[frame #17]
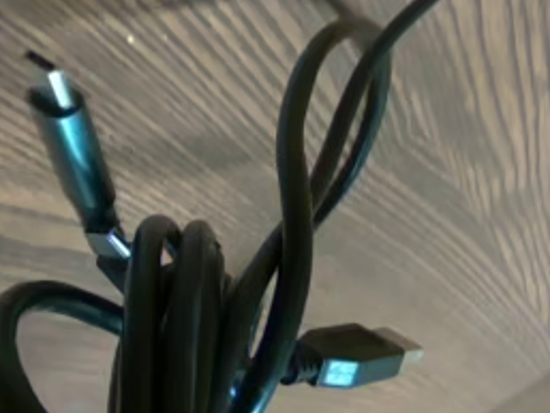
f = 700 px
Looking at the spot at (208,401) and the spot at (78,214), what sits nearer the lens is the spot at (208,401).
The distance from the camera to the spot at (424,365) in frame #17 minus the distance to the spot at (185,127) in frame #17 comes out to 12.9 inches.
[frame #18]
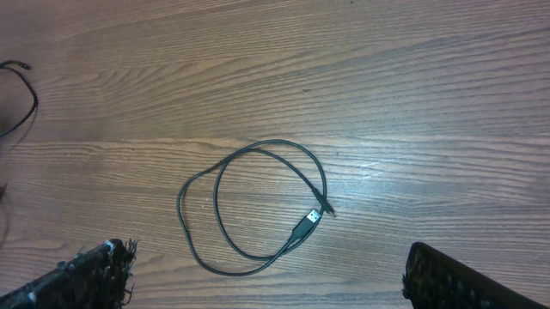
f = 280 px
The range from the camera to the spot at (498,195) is 11.2 inches.
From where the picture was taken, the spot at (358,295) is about 12.0 inches away.
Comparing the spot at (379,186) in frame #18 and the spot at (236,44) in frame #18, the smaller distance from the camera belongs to the spot at (379,186) in frame #18.
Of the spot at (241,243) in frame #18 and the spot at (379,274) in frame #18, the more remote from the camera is the spot at (241,243) in frame #18.
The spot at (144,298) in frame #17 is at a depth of 3.6 inches.
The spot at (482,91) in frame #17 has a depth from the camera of 10.5 inches.
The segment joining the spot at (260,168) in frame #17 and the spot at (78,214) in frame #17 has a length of 2.5 inches.
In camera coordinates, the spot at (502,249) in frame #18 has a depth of 10.8 inches.
